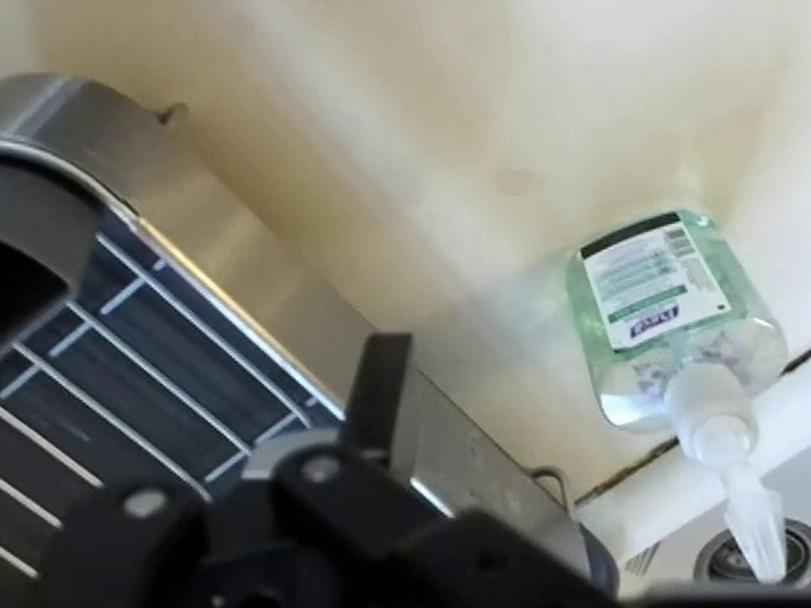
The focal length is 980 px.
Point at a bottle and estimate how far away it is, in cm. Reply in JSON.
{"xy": [681, 335], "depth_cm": 36.5}
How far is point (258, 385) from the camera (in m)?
0.41
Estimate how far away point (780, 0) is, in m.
0.41
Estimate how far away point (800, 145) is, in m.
0.44
